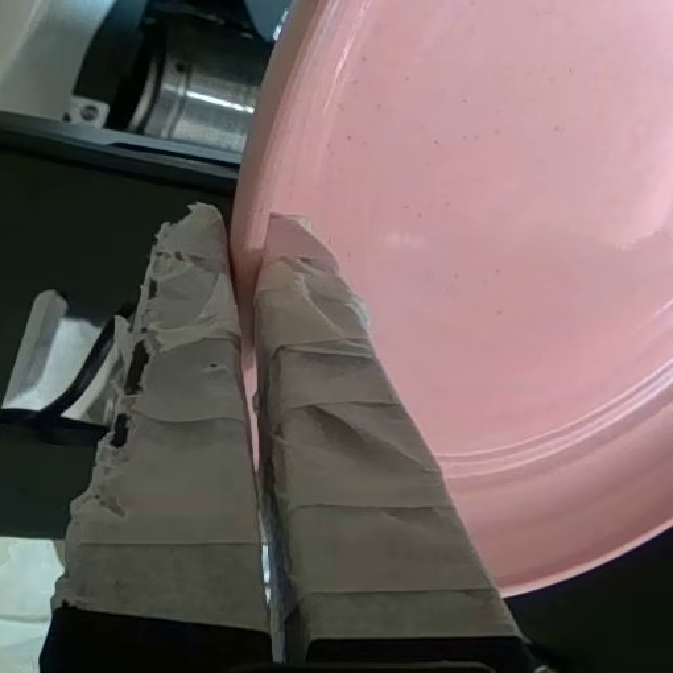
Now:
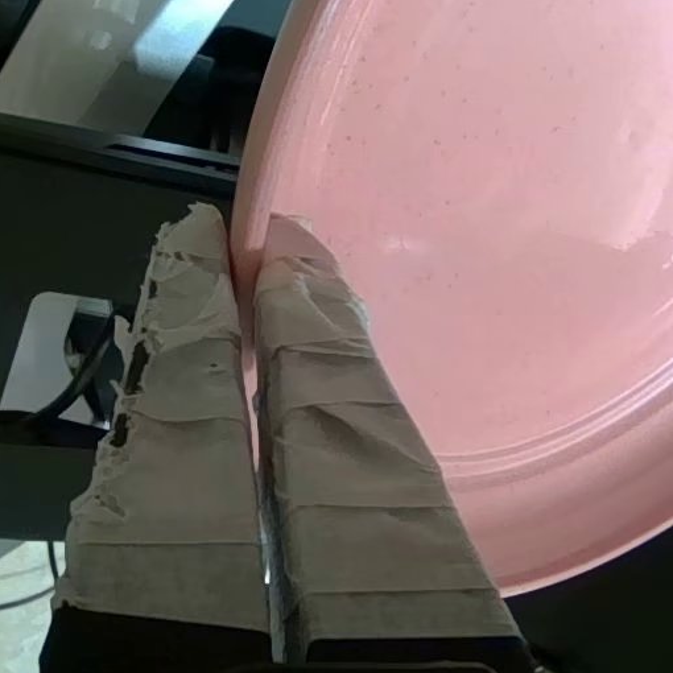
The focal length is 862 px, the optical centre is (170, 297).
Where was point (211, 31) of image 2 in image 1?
out of view
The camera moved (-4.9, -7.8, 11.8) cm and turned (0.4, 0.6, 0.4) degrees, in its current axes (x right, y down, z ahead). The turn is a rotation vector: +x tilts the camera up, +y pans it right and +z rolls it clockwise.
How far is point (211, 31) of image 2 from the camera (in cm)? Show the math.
In image 1: out of view, so can't triangulate
Depth ≈ 45.4 cm
